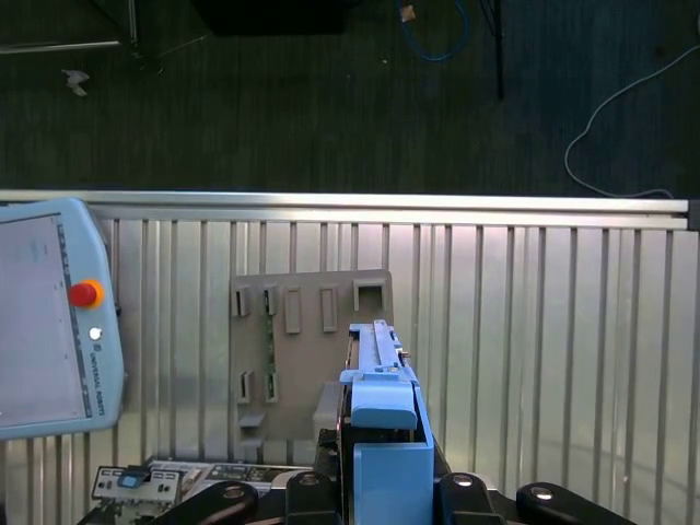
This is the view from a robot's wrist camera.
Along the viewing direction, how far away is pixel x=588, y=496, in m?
It's 0.561 m away.
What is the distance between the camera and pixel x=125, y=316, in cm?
Approximately 57.4 cm.
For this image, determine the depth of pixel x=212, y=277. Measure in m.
It's roughly 0.568 m from the lens.
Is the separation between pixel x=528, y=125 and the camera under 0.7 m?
no
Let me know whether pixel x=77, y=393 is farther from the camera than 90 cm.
no
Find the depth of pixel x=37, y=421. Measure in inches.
Depth: 21.6 in.
